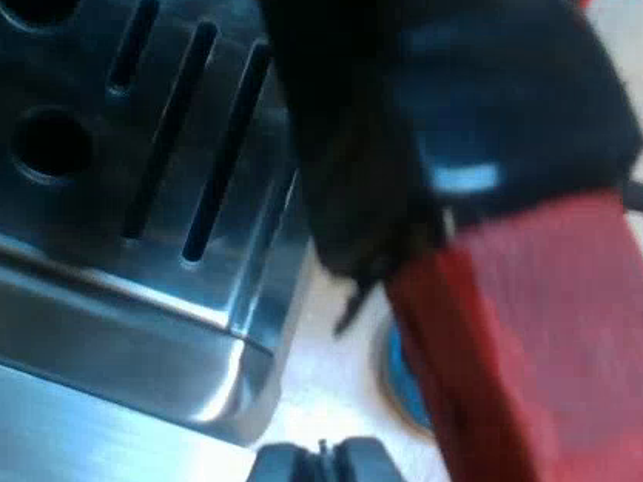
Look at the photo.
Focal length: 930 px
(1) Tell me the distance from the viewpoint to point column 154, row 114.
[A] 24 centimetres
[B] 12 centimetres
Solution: [A]
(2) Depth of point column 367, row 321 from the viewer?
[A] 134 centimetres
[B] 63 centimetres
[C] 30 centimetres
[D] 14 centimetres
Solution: [C]
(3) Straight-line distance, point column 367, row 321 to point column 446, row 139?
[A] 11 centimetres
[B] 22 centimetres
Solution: [B]
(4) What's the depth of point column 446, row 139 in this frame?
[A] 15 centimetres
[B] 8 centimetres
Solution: [B]
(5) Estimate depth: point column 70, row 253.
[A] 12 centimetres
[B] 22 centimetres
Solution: [B]
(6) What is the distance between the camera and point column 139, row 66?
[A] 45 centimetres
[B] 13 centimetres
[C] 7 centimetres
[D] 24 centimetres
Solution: [D]
